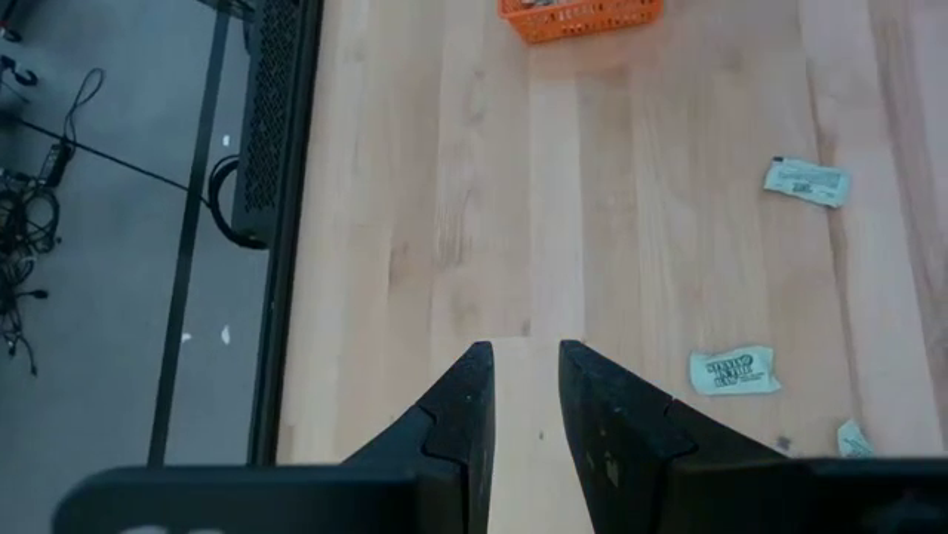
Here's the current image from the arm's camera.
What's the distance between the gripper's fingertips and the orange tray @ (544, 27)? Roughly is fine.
Looks like 0.42 m.
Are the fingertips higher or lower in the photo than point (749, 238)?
In the photo, the fingertips appear lower than point (749, 238).
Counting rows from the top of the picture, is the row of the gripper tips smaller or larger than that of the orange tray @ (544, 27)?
The row number is larger for the gripper tips.
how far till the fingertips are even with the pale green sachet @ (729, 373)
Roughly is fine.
Looks like 0.22 m.
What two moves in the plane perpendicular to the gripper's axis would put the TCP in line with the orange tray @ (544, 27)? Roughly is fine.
To line the gripper up with the orange tray @ (544, 27) in its own frame, it should move 0.05 m to the right and 0.12 m up.
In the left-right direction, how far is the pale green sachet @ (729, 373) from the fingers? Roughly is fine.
0.18 m to the right to line up with the pale green sachet @ (729, 373).
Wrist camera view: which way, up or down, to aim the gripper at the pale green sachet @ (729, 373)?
Down, toward the pale green sachet @ (729, 373).
